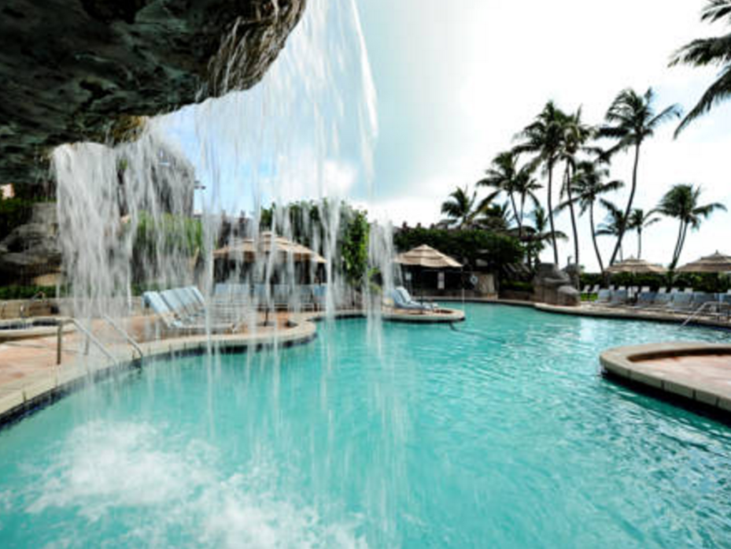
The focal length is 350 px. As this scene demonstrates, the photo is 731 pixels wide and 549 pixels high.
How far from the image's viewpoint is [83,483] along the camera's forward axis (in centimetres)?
345

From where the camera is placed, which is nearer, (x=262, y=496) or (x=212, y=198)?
(x=262, y=496)

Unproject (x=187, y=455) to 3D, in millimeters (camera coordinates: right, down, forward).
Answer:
(-2048, 2086, 4015)

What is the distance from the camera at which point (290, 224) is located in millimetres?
22988

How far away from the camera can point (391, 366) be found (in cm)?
794

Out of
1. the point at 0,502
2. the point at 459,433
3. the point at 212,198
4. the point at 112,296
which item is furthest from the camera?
the point at 112,296

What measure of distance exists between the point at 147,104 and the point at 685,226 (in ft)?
188

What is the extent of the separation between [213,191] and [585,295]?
31583mm

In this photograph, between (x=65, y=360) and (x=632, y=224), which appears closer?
(x=65, y=360)

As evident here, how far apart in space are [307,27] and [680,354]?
10.1 m

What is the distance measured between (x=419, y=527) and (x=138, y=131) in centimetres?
400

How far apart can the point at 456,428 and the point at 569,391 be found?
2.88 m

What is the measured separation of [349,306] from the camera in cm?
1683

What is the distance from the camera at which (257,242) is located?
45.0ft

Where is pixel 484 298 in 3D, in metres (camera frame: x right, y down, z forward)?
(9.35, 1.86, 27.31)

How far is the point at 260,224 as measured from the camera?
26499 mm

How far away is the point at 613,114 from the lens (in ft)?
89.7

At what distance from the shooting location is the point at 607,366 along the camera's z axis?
6.99 metres

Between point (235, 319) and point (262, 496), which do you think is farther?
point (235, 319)

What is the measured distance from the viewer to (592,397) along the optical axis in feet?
19.9

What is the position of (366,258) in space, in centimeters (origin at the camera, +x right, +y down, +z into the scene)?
(5, -79, 1756)

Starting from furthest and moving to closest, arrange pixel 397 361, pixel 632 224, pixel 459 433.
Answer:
pixel 632 224
pixel 397 361
pixel 459 433

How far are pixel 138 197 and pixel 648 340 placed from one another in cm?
3309
